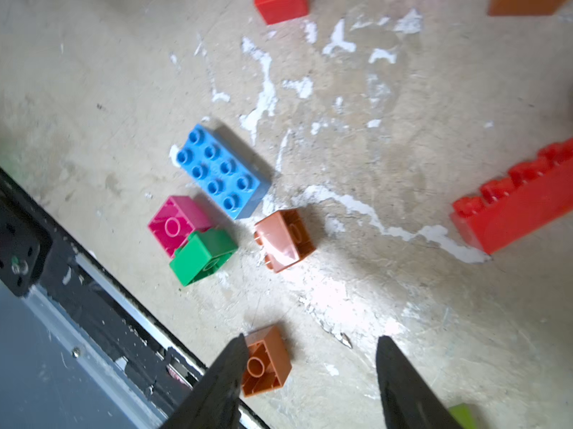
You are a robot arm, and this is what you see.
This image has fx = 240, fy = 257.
**Question:** Quick check: fingertips to the orange-brown brick at <265, 365>, along the approach axis, how far? A rough figure will do.
**Answer:** roughly 4cm

**Question:** left shift needed to align gripper with the orange-brown brick at <265, 365>?
**Answer:** yes

**Question:** What lateral offset do the fingertips have to make up to be aligned with the long red brick at <544, 197>? A rough figure will do.
**Answer:** right 11cm

